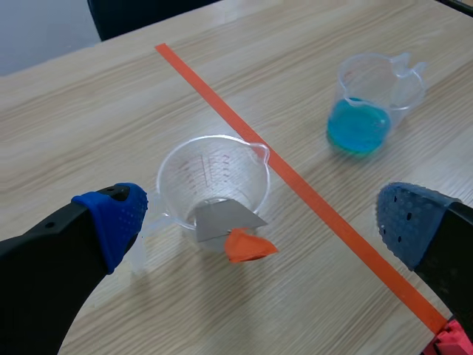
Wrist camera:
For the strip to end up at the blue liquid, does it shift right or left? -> left
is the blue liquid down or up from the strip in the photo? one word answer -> up
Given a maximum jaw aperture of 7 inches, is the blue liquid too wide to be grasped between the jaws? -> no
